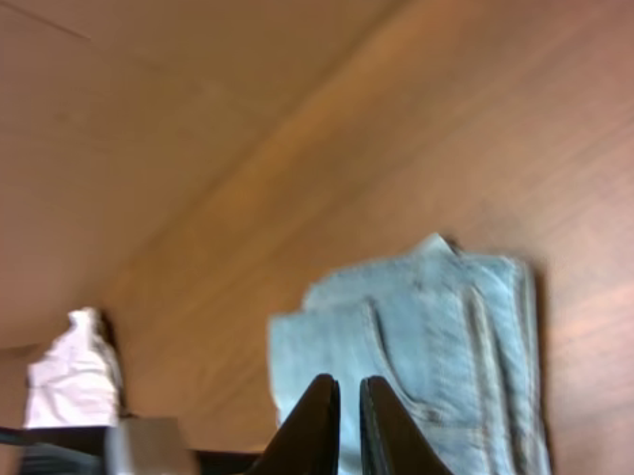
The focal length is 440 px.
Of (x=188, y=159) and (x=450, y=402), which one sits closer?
(x=450, y=402)

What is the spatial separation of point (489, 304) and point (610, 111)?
0.612 feet

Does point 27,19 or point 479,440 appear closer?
point 479,440

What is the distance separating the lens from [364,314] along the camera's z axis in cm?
38.3

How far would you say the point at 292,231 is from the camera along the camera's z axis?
555 millimetres

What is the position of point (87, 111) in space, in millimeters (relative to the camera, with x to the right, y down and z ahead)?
(-245, -135, 487)

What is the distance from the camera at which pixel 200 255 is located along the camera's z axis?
67.7 cm

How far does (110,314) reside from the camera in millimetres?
837

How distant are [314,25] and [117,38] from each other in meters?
0.199

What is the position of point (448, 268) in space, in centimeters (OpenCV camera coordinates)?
(11.1, 2.6, 36.5)

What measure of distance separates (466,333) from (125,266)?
682 mm

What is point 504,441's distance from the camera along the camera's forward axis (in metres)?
0.302

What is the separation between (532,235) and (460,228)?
0.066 meters

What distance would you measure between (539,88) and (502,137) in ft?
0.169

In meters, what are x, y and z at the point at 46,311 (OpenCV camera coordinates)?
(-0.519, 0.143, 0.882)

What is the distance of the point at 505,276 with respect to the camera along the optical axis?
12.53 inches

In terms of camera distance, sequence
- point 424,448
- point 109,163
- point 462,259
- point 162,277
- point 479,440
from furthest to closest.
point 162,277
point 109,163
point 462,259
point 479,440
point 424,448

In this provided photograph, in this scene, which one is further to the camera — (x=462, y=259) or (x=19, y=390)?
(x=19, y=390)

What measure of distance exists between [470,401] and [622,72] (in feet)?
0.942

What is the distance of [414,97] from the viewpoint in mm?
464

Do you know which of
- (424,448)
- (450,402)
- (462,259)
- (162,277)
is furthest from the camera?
(162,277)

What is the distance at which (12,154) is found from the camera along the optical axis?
0.503 meters

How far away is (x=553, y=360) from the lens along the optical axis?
0.339 metres
